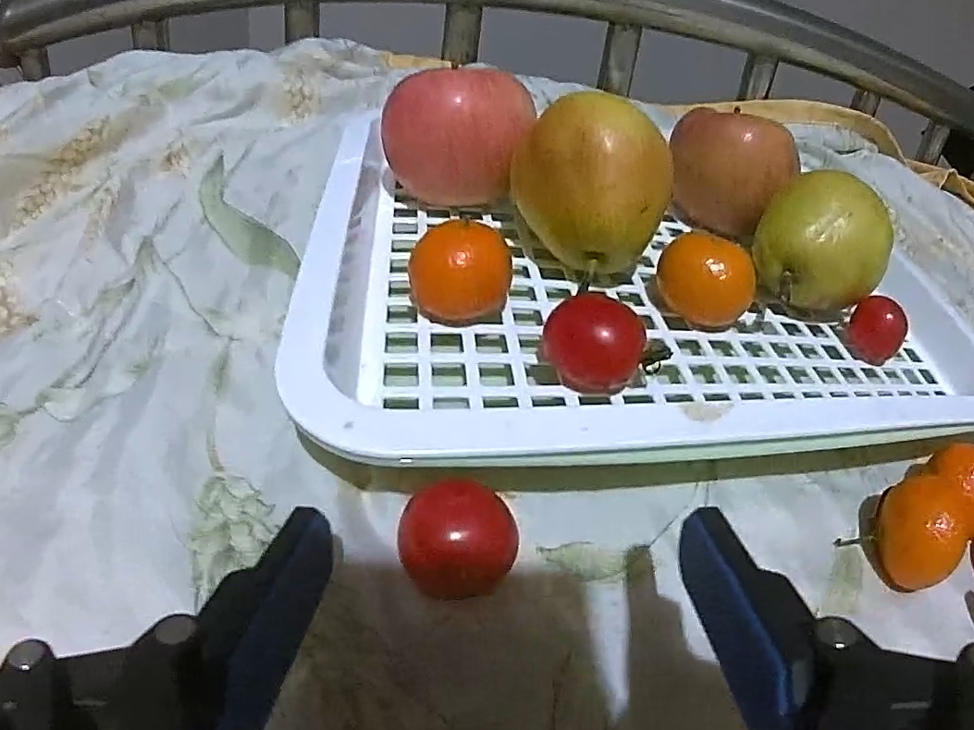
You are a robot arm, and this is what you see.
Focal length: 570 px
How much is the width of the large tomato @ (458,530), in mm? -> 30mm
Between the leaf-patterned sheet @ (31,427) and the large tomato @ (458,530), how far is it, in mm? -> 151mm
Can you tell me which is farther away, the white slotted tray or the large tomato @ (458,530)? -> the white slotted tray
